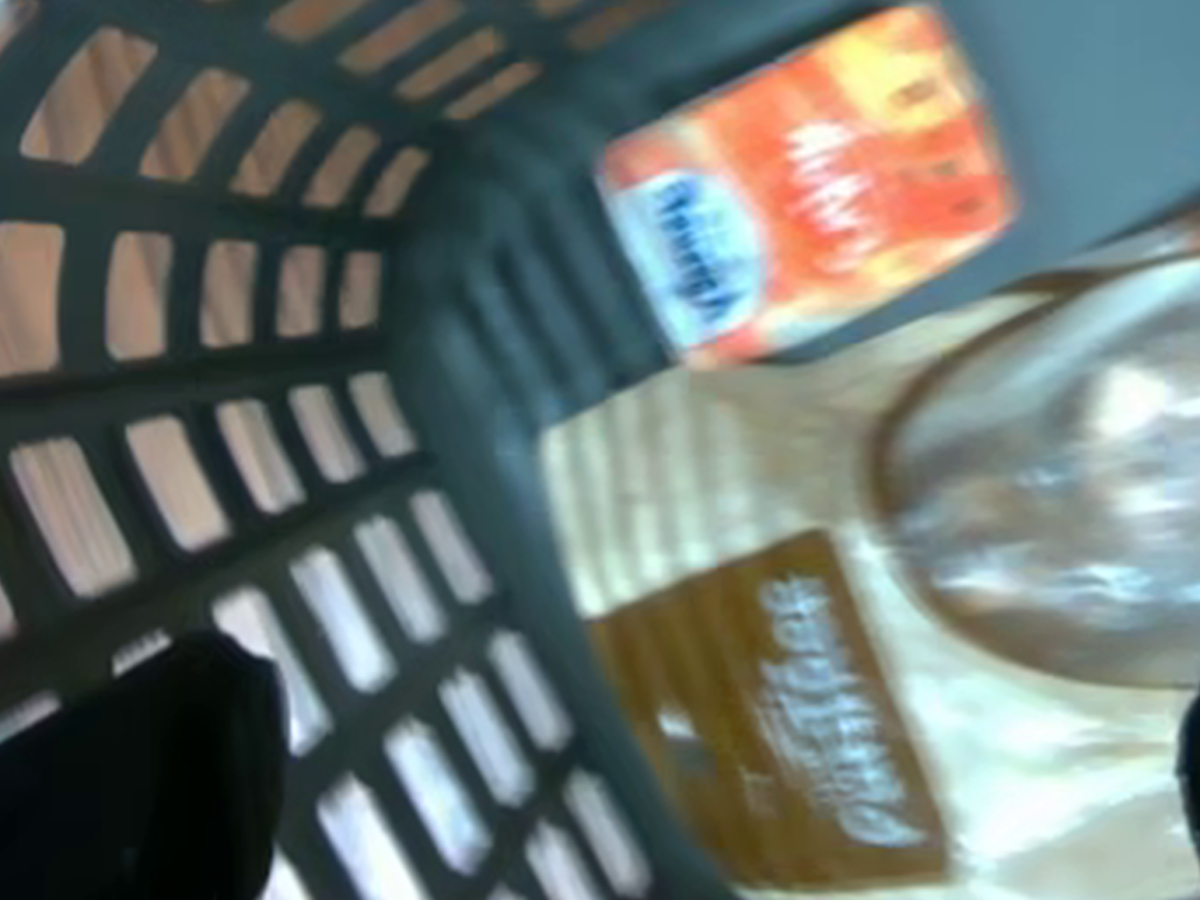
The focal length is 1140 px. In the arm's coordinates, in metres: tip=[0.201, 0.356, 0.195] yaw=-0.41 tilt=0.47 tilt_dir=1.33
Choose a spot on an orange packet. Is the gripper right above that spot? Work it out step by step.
Orange packet: at (813, 190)
Going straight down, the gripper lands at: (773, 468)
Gap right in the picture ≈ 0.008 m
Gap up in the picture ≈ 0.060 m
Picture right, in the arm's axes = (cos(yaw), sin(yaw)) = (cos(-0.41), sin(-0.41)) = (0.917, -0.399)
Picture up, in the arm's axes = (-sin(yaw), cos(yaw)) = (0.399, 0.917)
Move = gap right * picture right + gap up * picture up = 0.008 * (0.917, -0.399) + 0.060 * (0.399, 0.917) = (0.031, 0.052) m
Target = tip + move = (0.201, 0.356) + (0.031, 0.052) = (0.232, 0.408) m
Distance to move = sqrt(0.031^2 + 0.052^2) = 0.061 m
Lined up (within 0.02 m)? 0.061 >= 0.02, so no
